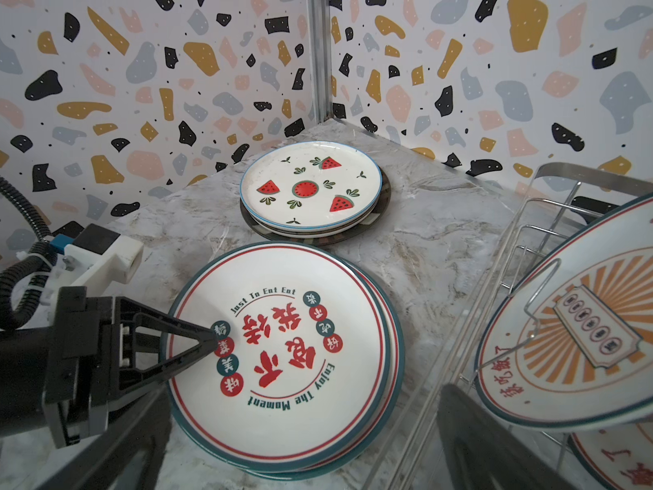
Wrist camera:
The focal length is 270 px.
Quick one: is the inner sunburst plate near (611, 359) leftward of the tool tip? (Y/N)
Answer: N.
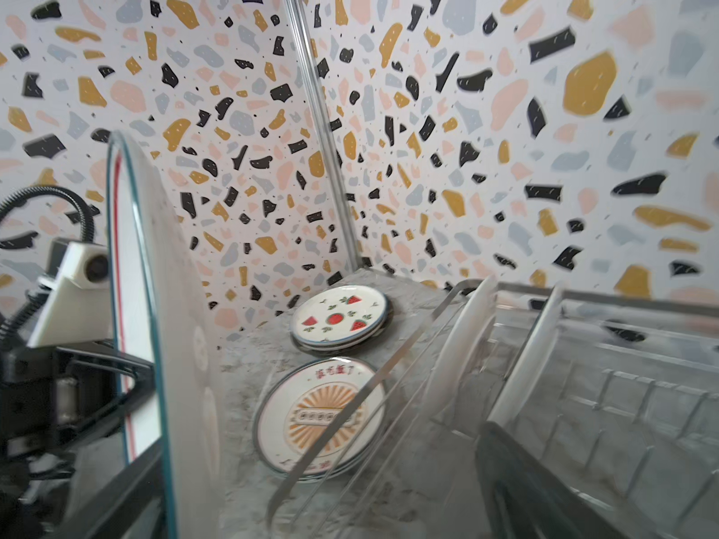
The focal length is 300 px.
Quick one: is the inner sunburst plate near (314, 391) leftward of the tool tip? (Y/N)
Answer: Y.
